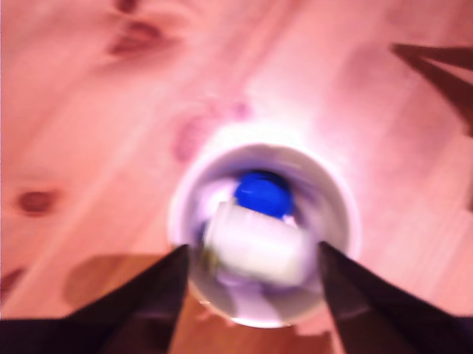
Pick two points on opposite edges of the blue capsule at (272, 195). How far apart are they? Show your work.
Actual size ≈ 3.6 cm
Edge pixels: (239, 184), (293, 203)
Apparent size = √((293 - 239)² + (203 - 184)²) = 57 px
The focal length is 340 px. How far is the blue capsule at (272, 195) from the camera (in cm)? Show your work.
Distance = focal length · actual size / apparent size = 340 · 3.6 / 57 = 21.5 cm
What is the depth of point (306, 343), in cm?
21.7
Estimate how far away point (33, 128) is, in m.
0.225
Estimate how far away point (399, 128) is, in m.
0.237
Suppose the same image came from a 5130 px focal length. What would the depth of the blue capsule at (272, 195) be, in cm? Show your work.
Distance = focal length · actual size / apparent size = 5130 · 3.6 / 57 = 324.0 cm
